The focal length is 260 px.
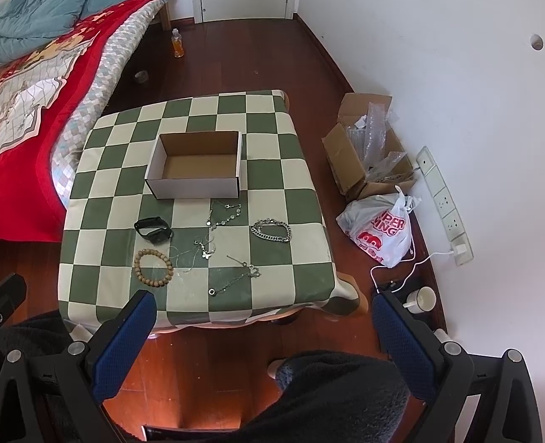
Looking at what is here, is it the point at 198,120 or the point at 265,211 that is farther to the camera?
the point at 198,120

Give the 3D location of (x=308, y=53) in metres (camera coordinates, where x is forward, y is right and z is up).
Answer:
(1.589, 0.273, 1.229)

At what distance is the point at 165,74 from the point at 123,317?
1749mm

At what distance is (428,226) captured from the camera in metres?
0.861

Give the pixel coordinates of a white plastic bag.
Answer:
(381,229)

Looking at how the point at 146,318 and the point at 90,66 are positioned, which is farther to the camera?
the point at 90,66

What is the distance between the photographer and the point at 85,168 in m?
0.514

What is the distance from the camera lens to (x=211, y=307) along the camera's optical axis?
0.410m

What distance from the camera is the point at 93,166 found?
517 mm

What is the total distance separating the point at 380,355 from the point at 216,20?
2.717 meters

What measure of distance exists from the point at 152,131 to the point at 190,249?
13.40 inches

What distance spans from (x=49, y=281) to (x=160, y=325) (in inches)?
31.69

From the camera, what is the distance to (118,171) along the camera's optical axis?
1.688 feet

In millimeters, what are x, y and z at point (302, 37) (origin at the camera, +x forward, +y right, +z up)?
(1714, 255, 1495)

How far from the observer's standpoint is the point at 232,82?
1.347 m

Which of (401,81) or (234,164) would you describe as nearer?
(234,164)

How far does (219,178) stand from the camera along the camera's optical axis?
0.444 meters

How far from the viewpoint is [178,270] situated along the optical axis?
0.433 metres
